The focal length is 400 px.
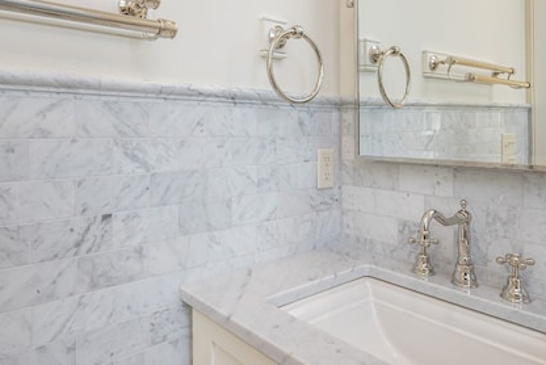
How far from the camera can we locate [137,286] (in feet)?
2.79

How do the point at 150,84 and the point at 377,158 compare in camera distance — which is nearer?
the point at 150,84

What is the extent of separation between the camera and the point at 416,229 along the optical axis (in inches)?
42.2

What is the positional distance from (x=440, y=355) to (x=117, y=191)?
0.74 metres

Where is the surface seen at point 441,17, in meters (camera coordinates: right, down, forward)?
(0.43, -0.43, 1.03)

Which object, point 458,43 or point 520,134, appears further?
point 458,43

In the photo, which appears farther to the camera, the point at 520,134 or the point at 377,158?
the point at 377,158

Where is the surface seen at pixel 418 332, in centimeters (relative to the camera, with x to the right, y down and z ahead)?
(31, 32, 92)

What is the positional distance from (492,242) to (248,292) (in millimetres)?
555

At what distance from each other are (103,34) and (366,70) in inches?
28.1

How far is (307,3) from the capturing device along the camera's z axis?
1125 mm

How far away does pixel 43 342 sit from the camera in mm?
746

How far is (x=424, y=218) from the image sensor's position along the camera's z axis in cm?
95

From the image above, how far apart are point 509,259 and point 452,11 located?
60cm

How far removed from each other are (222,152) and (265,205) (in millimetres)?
194

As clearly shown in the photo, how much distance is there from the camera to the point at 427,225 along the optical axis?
0.95 meters

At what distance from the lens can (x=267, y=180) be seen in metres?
1.06

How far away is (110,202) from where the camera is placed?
81 centimetres

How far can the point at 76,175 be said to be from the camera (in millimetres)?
758

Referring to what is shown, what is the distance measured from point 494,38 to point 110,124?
2.81 ft

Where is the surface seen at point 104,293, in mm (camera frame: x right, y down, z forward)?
(-338, 219, 811)
